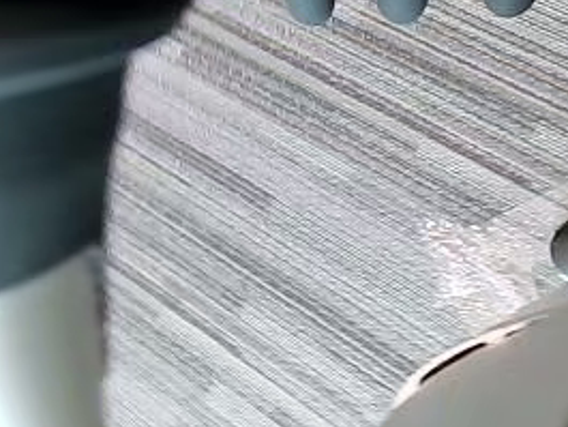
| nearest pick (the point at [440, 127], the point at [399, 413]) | point at [399, 413] |
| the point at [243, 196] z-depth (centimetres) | 63 |
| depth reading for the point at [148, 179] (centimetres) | 68 |
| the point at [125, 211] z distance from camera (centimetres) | 70 |
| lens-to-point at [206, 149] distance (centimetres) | 65 |
